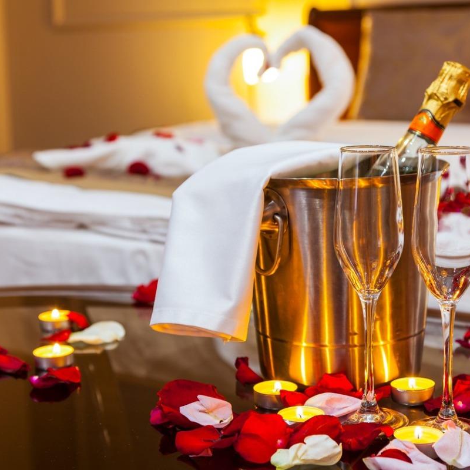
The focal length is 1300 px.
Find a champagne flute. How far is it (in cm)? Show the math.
Pixel: (448, 246)
Edges: (442, 427), (448, 147)
Span in the image = √((448 - 442)² + (427 - 147)²) = 280 px
Physical span ≈ 22.8 cm
Distance from the camera = focal length · physical span / span in the image = 1300 · 22.8 / 280 = 105.9 cm
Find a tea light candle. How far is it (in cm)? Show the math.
Pixel: (420, 437)
Edges: (395, 430), (435, 442)
Span in the image = √((435 - 395)² + (442 - 430)²) = 42 px
Physical span ≈ 3.3 cm
Distance from the camera = focal length · physical span / span in the image = 1300 · 3.3 / 42 = 102.1 cm
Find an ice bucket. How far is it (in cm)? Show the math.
Pixel: (325, 295)
Edges: (277, 179), (376, 382)
Span in the image = √((376 - 277)² + (382 - 179)²) = 226 px
Physical span ≈ 20.1 cm
Distance from the camera = focal length · physical span / span in the image = 1300 · 20.1 / 226 = 115.6 cm
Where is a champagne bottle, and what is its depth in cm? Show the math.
Pixel: (435, 113)
Edges: (399, 170), (463, 66)
Span in the image = √((463 - 399)² + (170 - 66)²) = 122 px
Physical span ≈ 11.4 cm
Distance from the camera = focal length · physical span / span in the image = 1300 · 11.4 / 122 = 121.5 cm
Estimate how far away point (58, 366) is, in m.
1.237
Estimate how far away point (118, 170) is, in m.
2.409
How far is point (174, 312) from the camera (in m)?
1.125
